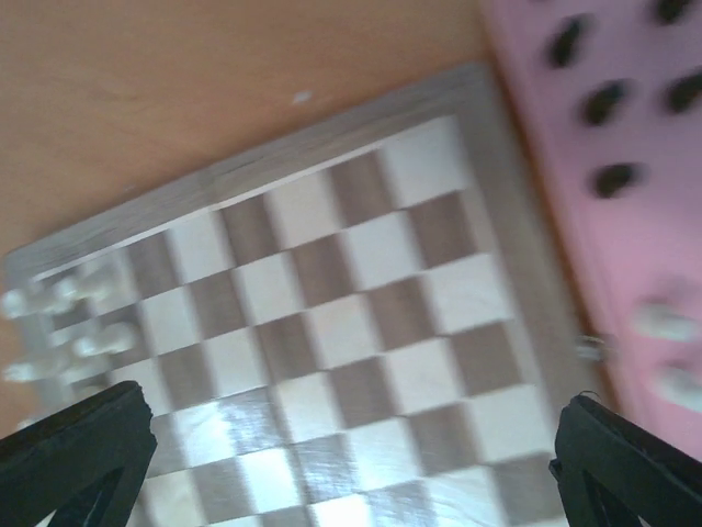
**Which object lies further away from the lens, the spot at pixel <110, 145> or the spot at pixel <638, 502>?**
The spot at pixel <110, 145>

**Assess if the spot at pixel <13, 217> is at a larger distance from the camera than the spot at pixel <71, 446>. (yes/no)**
Yes

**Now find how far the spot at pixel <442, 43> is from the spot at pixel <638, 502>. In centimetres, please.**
Around 21.3cm

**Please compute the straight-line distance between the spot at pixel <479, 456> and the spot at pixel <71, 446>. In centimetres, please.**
Around 17.5cm

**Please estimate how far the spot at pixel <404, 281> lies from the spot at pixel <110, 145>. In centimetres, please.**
Around 19.8cm

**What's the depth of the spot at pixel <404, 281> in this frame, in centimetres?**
Around 20.1cm

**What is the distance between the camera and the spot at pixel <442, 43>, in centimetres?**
Around 21.8cm

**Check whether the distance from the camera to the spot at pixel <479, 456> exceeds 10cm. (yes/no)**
Yes

